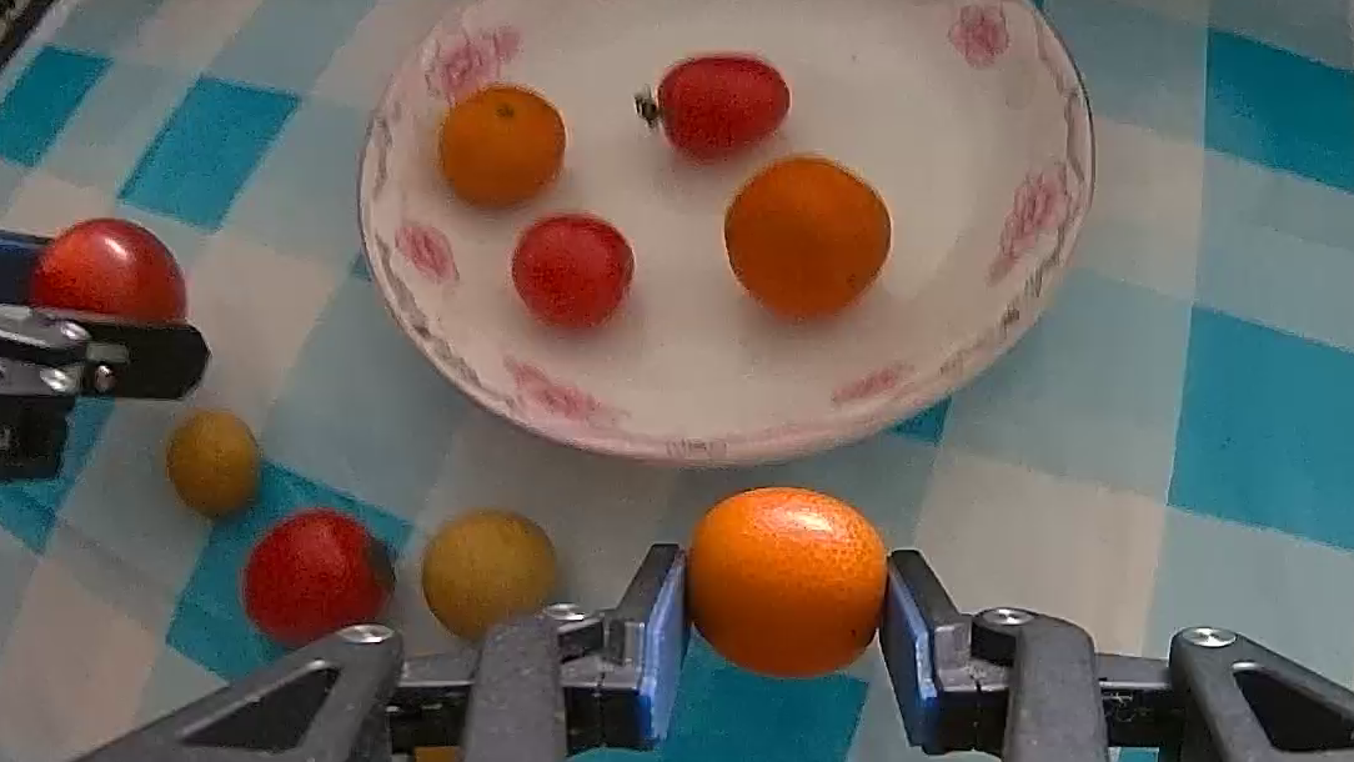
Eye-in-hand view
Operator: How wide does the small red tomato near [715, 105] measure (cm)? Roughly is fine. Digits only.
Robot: 3
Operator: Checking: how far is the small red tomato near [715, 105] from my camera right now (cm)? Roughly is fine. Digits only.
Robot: 23
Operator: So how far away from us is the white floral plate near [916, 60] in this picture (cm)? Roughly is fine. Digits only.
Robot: 26
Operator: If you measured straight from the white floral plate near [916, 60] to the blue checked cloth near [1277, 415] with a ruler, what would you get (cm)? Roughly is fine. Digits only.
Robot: 14
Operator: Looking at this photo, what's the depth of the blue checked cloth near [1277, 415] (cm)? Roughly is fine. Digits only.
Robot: 21
